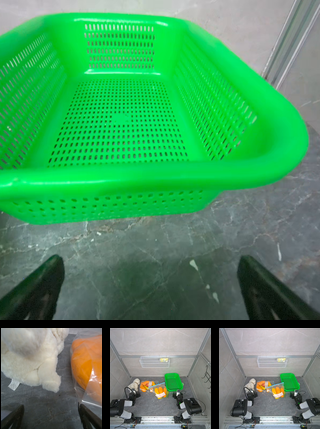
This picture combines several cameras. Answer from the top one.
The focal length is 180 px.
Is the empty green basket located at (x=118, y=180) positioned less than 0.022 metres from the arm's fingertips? No
